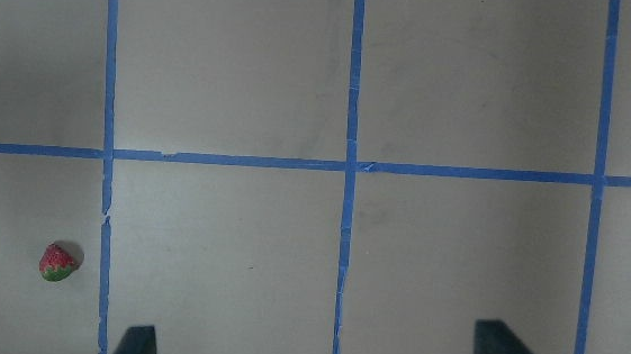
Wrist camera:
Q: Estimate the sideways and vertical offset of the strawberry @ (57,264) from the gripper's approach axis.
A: 229 mm to the left / 95 mm down.
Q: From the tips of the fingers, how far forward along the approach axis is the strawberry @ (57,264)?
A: 347 mm.
